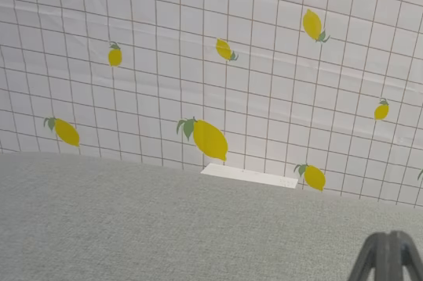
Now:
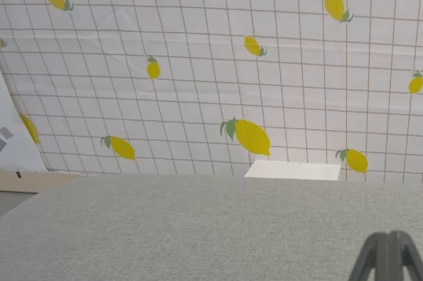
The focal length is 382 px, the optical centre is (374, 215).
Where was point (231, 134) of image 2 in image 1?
[188, 133]
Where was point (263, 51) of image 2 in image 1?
[234, 56]
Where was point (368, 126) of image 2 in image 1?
[330, 145]
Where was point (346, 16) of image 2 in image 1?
[322, 37]
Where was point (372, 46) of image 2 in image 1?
[343, 69]
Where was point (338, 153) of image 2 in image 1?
[297, 167]
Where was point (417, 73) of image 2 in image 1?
[383, 101]
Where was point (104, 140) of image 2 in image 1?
[48, 121]
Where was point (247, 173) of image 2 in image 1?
[201, 171]
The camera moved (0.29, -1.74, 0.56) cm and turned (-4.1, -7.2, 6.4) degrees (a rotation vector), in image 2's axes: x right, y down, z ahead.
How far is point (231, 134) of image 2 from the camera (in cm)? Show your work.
In image 1: (188, 133)
Lens distortion: small
With the camera's turn undone = (188, 133) rotated by (4.1, 7.2, -6.4) degrees = (233, 127)
Disparity in y = 127 − 134 = -7 px, too small to triangulate
Estimated depth ≈ 92.8 cm
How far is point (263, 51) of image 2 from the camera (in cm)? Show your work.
In image 1: (234, 56)
Lens distortion: small
With the camera's turn undone = (234, 56) rotated by (4.1, 7.2, -6.4) degrees = (265, 44)
Disparity in y = 44 − 51 = -7 px, too small to triangulate
Estimated depth ≈ 81.7 cm
